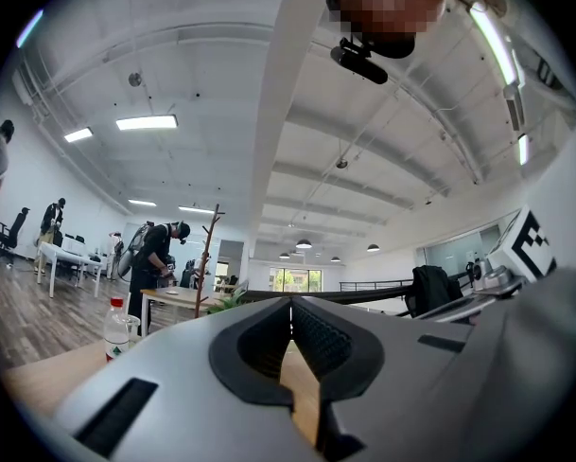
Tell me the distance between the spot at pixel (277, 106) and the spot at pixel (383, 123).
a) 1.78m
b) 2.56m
b)
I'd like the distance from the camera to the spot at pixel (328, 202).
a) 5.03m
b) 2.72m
a)
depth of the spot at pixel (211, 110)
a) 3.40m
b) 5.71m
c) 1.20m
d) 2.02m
d)
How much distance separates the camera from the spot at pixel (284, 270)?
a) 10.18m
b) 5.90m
b)
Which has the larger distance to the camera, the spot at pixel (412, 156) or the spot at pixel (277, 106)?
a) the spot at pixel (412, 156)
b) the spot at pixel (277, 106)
a)
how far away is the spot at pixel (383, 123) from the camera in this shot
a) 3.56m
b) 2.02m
b)
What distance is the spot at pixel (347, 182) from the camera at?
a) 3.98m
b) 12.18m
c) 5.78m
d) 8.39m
a)
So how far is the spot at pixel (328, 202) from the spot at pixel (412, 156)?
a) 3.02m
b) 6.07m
a)
